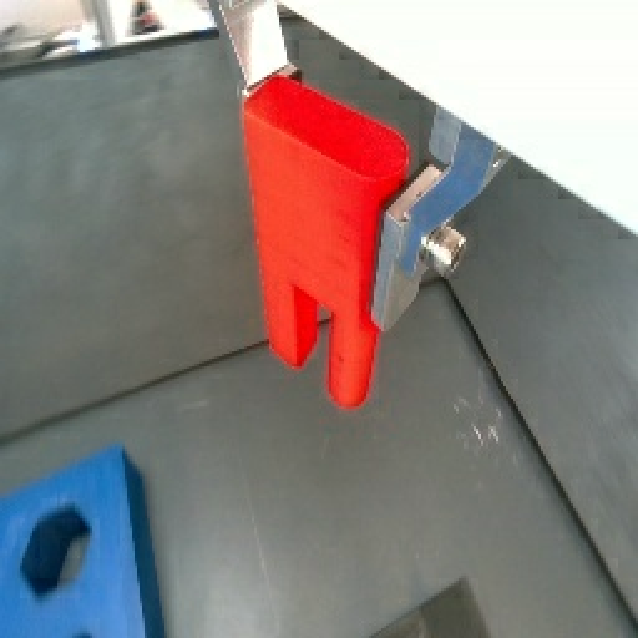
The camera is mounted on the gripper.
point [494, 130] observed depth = 7.3cm.
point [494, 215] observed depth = 40.0cm.
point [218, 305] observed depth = 36.3cm.
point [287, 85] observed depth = 12.7cm.
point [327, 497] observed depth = 32.5cm.
